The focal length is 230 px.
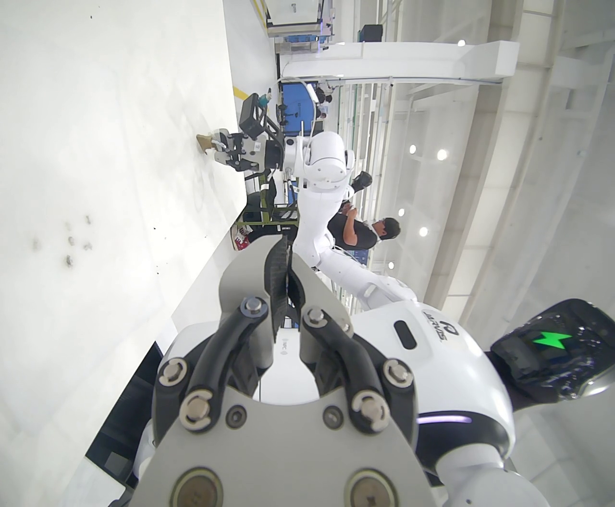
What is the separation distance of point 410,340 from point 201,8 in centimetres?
77.6

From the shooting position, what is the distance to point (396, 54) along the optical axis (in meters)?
3.50

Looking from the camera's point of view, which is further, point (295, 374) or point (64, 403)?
point (295, 374)

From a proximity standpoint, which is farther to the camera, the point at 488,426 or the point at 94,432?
the point at 488,426

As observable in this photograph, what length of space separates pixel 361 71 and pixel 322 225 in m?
4.53

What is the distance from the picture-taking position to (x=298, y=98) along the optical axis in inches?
184.69

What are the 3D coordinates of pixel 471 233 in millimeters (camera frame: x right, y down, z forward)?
(3126, -399, 3853)

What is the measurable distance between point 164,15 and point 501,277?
16.574 ft

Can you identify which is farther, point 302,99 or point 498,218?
point 302,99

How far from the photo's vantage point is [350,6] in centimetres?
399.2

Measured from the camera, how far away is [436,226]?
4642mm

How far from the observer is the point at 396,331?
42.7cm

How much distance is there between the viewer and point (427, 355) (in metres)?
0.36

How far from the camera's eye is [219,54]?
55.4 centimetres

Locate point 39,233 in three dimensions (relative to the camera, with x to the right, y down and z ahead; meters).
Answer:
(-0.205, -0.019, 0.172)

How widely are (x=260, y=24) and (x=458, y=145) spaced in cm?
395.7

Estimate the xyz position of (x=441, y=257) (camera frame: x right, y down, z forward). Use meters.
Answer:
(3.095, 0.029, 4.623)

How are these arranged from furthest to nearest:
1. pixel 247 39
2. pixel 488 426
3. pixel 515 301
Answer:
pixel 515 301, pixel 247 39, pixel 488 426

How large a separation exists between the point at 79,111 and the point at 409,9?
237.96 inches

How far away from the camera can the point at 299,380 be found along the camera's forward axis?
399mm

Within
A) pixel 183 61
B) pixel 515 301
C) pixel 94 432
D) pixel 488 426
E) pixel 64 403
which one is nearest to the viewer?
pixel 64 403

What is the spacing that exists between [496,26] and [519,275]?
12.620ft

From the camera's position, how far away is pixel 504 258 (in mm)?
3618
